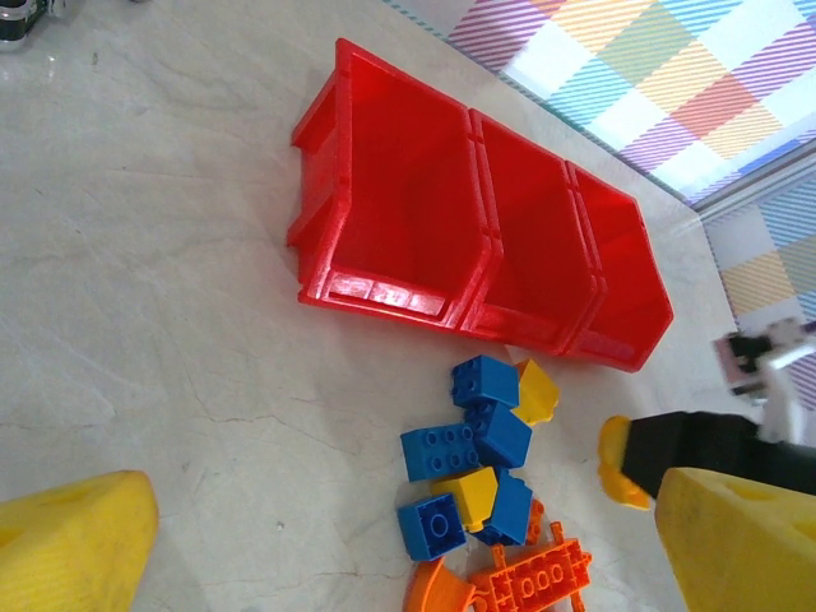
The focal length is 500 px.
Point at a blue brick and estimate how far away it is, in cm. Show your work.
Location: (437, 451)
Endpoints: (435, 427), (444, 476)
Apparent size = sqrt((444 - 435)^2 + (476 - 427)^2) = 50 px
Actual size: about 3.2 cm
Depth = focal length * actual size / apparent size = 500 * 3.2 / 50 = 32.0 cm
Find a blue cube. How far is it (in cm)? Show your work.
Location: (505, 528)
Endpoints: (497, 543), (519, 480)
Apparent size = sqrt((519 - 497)^2 + (543 - 480)^2) = 67 px
Actual size: about 4.4 cm
Depth = focal length * actual size / apparent size = 500 * 4.4 / 67 = 32.8 cm
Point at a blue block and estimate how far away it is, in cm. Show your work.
Location: (431, 528)
Endpoints: (403, 537), (459, 519)
Apparent size = sqrt((459 - 403)^2 + (537 - 519)^2) = 59 px
Actual size: about 3.7 cm
Depth = focal length * actual size / apparent size = 500 * 3.7 / 59 = 31.4 cm
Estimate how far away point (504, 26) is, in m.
0.604
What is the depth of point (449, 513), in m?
0.315
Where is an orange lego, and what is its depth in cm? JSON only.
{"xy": [435, 592], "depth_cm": 29.7}
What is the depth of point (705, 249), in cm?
84.2
